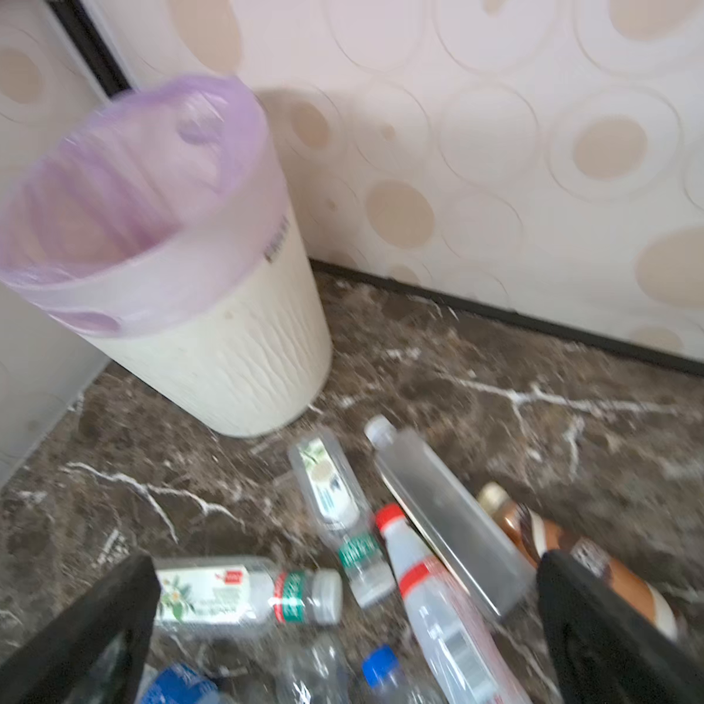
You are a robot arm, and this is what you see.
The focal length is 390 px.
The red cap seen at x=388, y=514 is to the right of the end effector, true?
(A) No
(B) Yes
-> (B)
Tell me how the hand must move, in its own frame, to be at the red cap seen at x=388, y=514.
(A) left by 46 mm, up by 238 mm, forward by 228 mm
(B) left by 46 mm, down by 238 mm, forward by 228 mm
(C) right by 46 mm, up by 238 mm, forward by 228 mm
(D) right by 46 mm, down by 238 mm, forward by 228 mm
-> (D)
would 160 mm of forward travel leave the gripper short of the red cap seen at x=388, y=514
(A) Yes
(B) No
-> (A)
